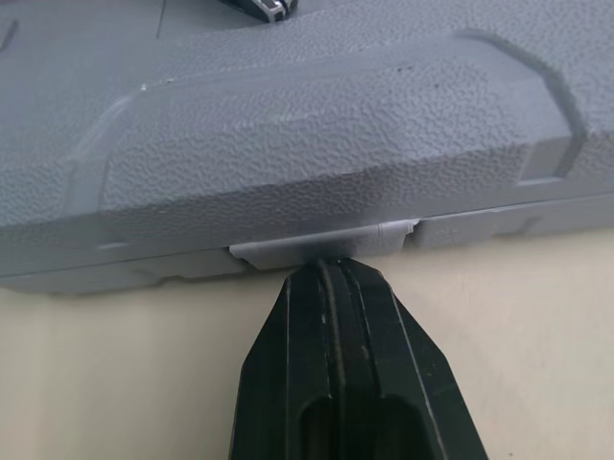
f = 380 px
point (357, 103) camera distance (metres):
0.07
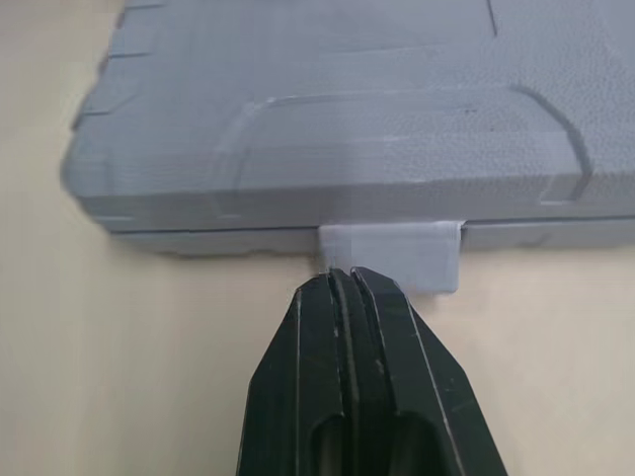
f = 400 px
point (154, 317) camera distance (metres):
0.12
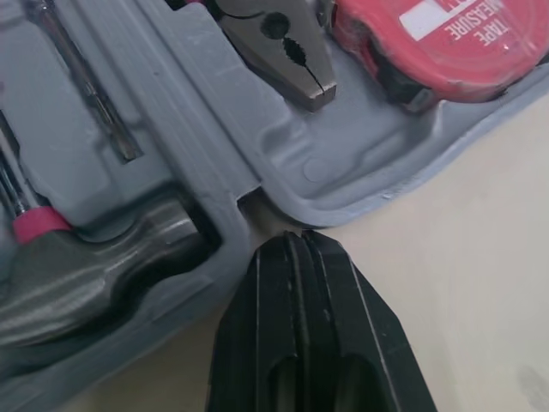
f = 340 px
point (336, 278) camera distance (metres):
0.07
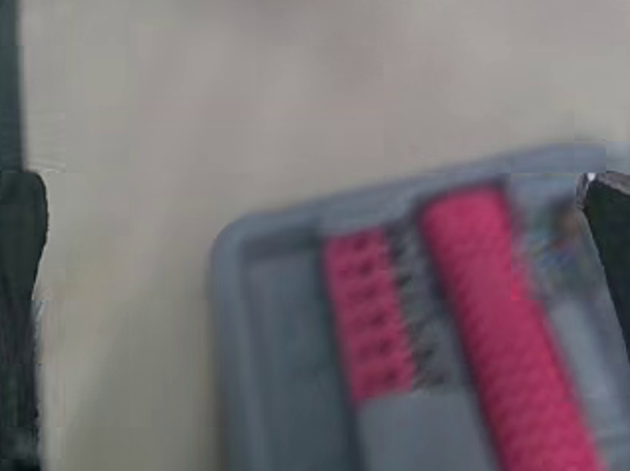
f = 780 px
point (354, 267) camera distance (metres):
0.21
